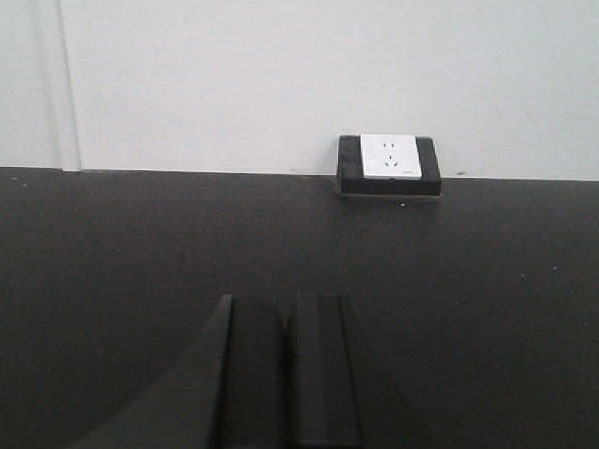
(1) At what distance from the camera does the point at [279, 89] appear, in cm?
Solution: 75.5 centimetres
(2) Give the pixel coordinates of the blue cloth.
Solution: I can't spot any blue cloth.
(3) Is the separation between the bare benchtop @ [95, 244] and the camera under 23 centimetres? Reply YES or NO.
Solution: NO
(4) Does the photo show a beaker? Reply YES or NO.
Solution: NO
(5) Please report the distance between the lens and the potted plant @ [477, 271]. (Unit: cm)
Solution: I don't see the potted plant anywhere in the frame.
